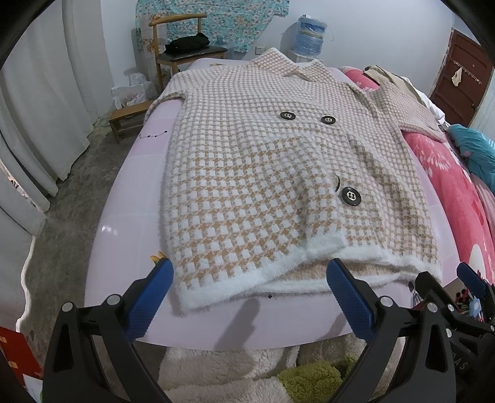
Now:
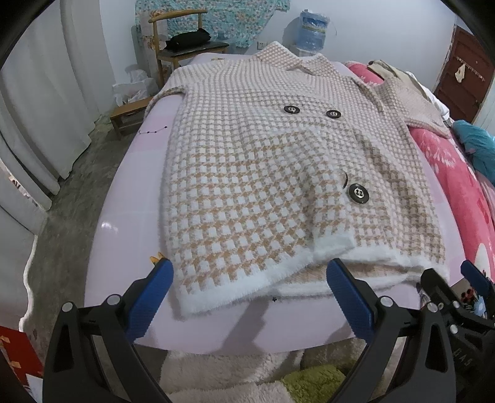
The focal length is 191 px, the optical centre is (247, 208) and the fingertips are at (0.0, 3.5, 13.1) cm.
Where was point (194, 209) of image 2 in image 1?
[194, 210]
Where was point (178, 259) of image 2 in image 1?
[179, 257]
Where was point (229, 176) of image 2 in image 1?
[227, 179]
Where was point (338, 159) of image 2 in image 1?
[331, 164]
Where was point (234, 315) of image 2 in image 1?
[231, 311]
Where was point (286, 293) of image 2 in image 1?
[281, 290]
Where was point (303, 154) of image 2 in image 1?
[297, 159]
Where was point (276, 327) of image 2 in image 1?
[271, 323]
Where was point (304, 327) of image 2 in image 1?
[299, 323]
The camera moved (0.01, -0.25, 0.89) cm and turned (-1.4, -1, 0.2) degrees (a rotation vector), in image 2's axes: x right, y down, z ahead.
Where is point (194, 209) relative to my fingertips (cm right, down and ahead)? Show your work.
In image 1: (194, 210)
Lens distortion: small
Without the rotation = (194, 210) rotated by (1.4, 1, -0.2) degrees = (198, 206)
Disparity in x = 198 - 194 = 4 px, too small to triangulate
Depth ≈ 15.0 cm
Right of the camera = (x - centre x) * depth / focal length = (194 - 247) * 15.0 / 191 = -4.2 cm
Down from the camera = (y - centre y) * depth / focal length = (209 - 208) * 15.0 / 191 = 0.1 cm
From the fingertips = (right, down, depth) - fingertips = (-4.2, 0.1, 15.0) - (0.0, 3.5, 13.1) = (-4.2, -3.4, 1.9) cm
Between the fingers? no
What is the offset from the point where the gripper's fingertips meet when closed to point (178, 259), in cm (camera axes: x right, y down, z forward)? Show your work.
In image 1: (179, 257)
Lens distortion: small
Without the rotation = (179, 257) rotated by (1.4, 1, -0.2) degrees = (183, 252)
Disparity in y = 252 - 259 = -7 px, too small to triangulate
Depth ≈ 12.9 cm
Right of the camera ≈ -5.0 cm
Down from the camera ≈ 3.7 cm
From the fingertips = (right, down, depth) - fingertips = (-5.0, 3.7, 12.9) - (0.0, 3.5, 13.1) = (-5.0, 0.2, -0.2) cm
Between the fingers? maybe
